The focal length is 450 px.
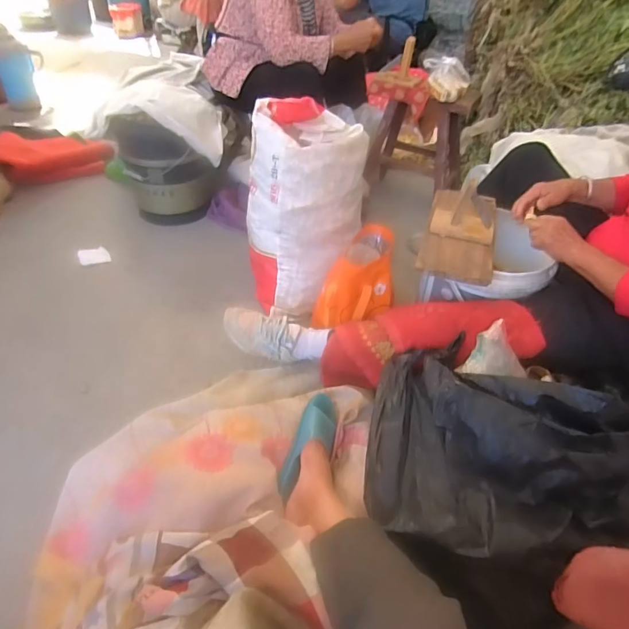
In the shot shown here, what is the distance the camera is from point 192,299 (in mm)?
1340

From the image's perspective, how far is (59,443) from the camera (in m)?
0.982

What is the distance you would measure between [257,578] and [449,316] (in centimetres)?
60.6

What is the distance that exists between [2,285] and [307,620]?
4.058ft

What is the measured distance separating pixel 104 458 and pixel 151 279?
64.8 centimetres

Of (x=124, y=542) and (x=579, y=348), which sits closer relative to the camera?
(x=124, y=542)

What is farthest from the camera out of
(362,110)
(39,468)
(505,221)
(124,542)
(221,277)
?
(362,110)

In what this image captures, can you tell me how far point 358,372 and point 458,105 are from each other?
3.326ft

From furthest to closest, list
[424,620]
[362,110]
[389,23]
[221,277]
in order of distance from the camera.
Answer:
1. [389,23]
2. [362,110]
3. [221,277]
4. [424,620]

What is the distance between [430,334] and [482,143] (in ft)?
4.120

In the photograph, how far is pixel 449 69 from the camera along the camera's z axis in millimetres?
1448

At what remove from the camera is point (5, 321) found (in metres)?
1.203

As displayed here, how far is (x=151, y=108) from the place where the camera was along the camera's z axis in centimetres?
133.9

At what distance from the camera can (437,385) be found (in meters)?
0.785

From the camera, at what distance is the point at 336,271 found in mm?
1074

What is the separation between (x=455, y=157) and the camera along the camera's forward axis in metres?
1.710

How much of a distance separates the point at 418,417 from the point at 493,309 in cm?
30.4

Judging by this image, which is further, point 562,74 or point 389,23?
point 389,23

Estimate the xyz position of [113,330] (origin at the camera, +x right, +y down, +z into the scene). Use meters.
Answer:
(-0.553, 0.043, 1.237)

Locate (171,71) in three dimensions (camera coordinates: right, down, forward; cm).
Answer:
(-58.0, -98.9, 183.1)

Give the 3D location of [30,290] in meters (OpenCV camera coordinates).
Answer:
(-0.827, -0.071, 1.311)

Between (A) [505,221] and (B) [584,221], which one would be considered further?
(A) [505,221]

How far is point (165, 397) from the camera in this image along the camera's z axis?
1.091m
